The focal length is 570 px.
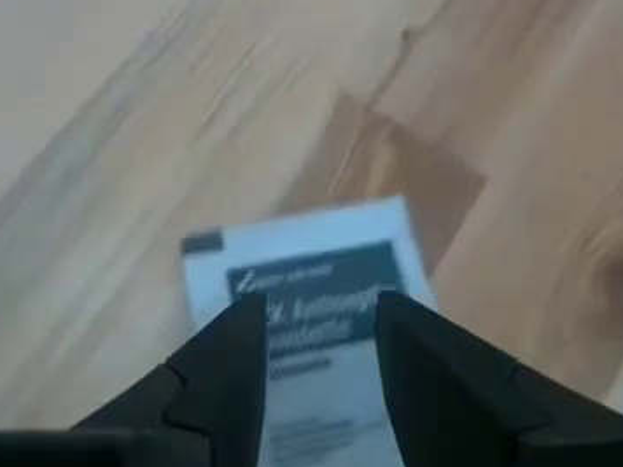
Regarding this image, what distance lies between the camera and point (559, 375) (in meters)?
0.124

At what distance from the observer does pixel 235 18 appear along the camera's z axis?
141 millimetres

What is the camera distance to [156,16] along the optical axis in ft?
0.454

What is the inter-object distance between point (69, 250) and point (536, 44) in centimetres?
12.6

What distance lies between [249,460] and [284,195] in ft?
0.201

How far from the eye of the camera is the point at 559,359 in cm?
12.5

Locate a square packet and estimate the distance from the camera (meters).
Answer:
[312,338], 0.119 meters

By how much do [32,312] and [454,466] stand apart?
8.7cm

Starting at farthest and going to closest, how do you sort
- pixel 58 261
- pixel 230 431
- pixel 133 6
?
pixel 133 6 > pixel 58 261 > pixel 230 431

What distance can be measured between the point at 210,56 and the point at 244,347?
0.083 m

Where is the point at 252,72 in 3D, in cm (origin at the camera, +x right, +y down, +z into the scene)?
(-1.5, -3.9, 13.7)

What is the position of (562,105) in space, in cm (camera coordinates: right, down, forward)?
(6.2, -3.2, 14.4)

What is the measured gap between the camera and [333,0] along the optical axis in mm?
146

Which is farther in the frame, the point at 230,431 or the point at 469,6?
the point at 469,6

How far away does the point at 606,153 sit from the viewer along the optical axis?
0.464 feet

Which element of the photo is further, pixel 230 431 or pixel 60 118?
pixel 60 118

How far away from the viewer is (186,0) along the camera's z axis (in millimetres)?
141

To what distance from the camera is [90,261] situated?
118mm
